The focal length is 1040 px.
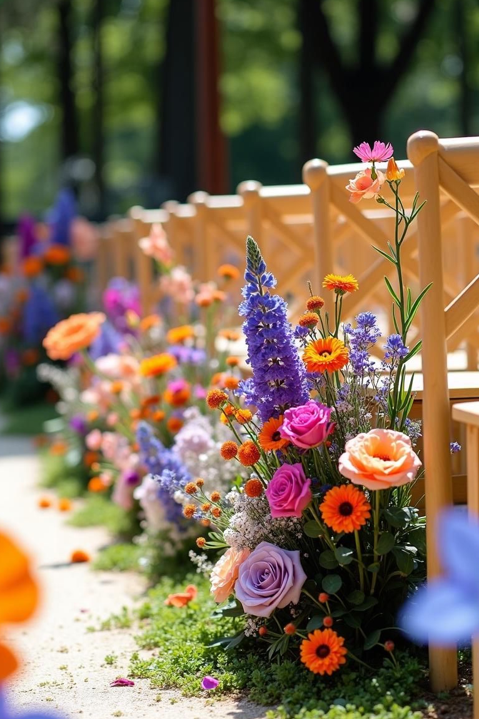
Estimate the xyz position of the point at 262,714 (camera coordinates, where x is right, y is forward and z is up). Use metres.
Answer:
(0.05, 2.47, -0.84)

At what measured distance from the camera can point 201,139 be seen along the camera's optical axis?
32.8 feet

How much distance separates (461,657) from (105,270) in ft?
21.3

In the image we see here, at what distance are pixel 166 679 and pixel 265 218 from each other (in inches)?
85.5

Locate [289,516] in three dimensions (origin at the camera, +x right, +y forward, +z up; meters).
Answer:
(0.13, 2.70, -0.41)

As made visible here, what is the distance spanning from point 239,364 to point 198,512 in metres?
1.35

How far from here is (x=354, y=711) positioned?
2358 mm

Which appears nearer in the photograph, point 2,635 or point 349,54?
point 2,635

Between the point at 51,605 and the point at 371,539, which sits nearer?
the point at 371,539

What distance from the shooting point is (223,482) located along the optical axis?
11.7 feet

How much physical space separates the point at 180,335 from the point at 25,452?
3148mm

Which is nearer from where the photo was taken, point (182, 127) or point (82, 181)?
point (182, 127)

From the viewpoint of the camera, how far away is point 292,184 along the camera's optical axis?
102 feet

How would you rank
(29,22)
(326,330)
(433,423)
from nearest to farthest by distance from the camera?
1. (433,423)
2. (326,330)
3. (29,22)

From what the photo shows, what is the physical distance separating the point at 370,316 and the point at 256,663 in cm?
97

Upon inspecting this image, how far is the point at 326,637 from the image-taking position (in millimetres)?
2519

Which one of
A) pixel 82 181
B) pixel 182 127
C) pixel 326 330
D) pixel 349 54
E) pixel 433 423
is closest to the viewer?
pixel 433 423

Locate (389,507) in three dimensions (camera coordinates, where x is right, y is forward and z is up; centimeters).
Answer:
(39, 271, -38)

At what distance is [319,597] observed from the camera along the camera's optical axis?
105 inches

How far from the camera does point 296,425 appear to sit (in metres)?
2.57

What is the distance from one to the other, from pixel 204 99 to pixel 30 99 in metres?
17.1

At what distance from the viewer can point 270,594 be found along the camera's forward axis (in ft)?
8.68

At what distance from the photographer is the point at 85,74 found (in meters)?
25.9
